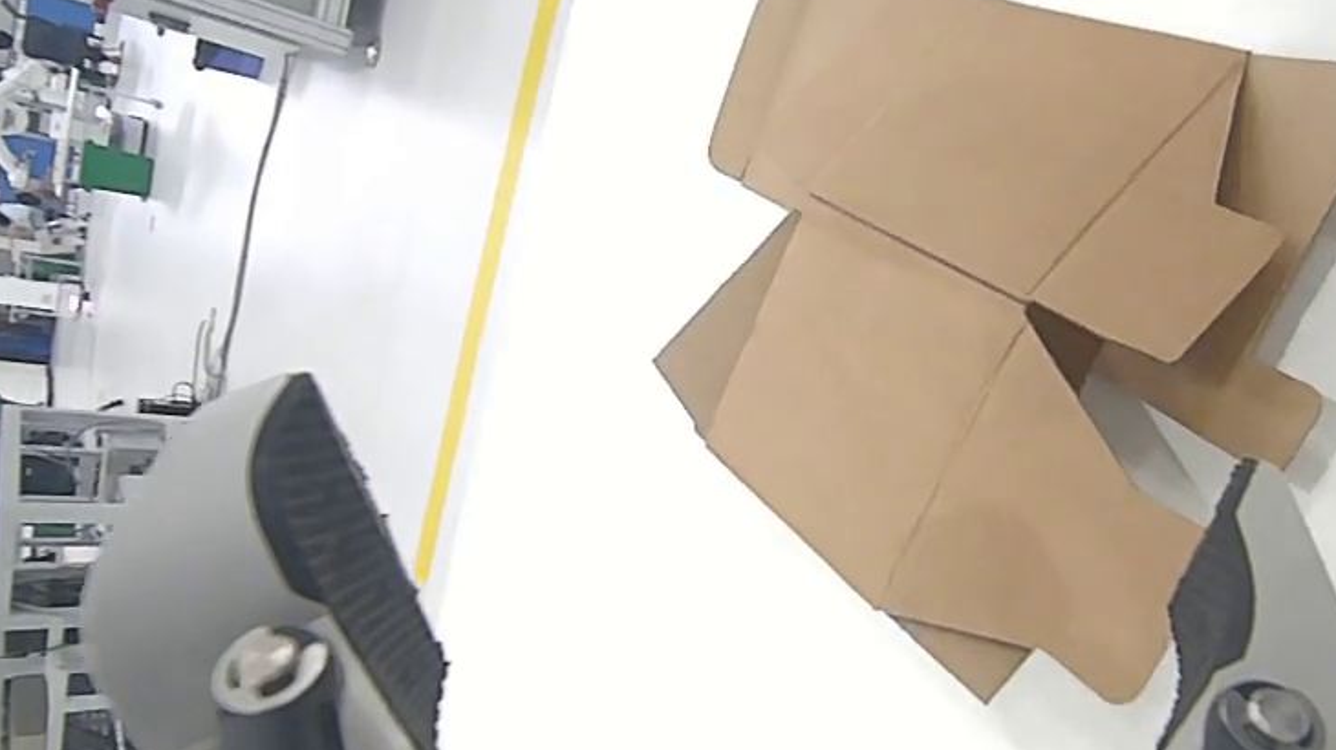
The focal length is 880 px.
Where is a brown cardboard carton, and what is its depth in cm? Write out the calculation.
Position in the image: (1000, 185)
Edges: (969, 685), (1126, 28)
Apparent size = sqrt((1126 - 969)^2 + (685 - 28)^2) = 675 px
True size ≈ 16.0 cm
Distance = focal length * true size / apparent size = 880 * 16.0 / 675 = 20.9 cm
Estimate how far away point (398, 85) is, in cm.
253.1
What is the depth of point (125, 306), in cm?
578.0
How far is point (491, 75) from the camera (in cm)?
206.7
